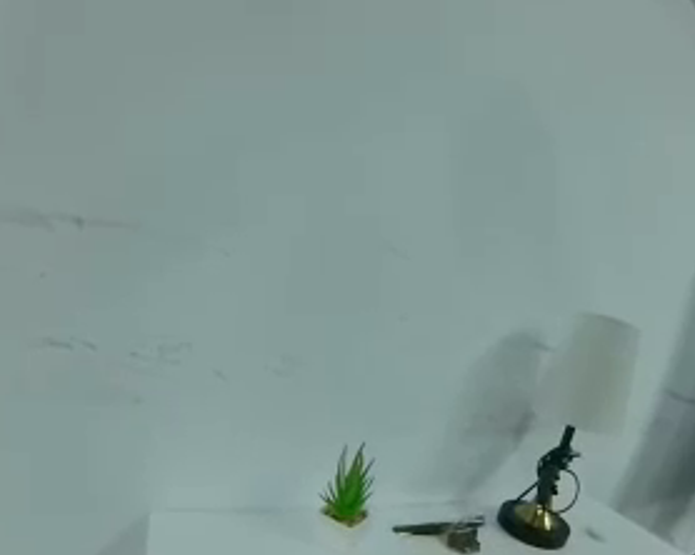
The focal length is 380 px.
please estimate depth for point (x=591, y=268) 63.3 centimetres
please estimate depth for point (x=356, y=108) 46.3 centimetres
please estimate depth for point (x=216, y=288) 41.4 centimetres
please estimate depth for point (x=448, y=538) 41.3 centimetres
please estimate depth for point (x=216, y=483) 40.8 centimetres
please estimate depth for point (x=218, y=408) 41.4 centimetres
